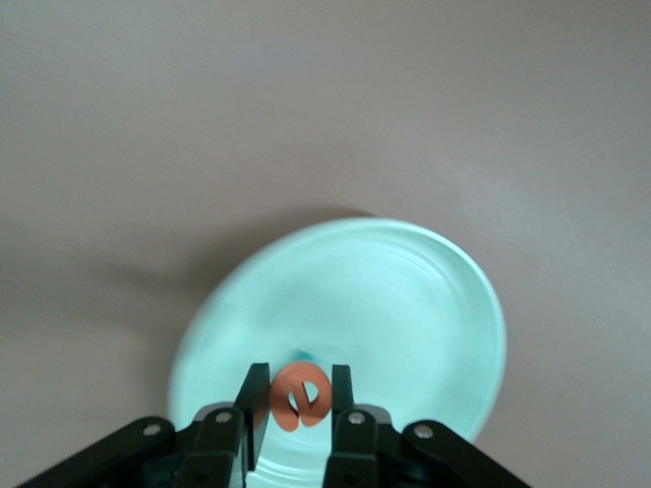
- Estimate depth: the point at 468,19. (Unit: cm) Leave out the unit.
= 22.0
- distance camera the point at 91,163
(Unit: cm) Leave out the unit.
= 18.5
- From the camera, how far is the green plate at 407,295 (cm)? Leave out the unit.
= 24.5
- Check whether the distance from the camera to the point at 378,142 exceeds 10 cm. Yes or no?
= yes
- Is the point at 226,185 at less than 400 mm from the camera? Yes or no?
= yes
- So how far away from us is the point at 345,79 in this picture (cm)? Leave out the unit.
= 20.9
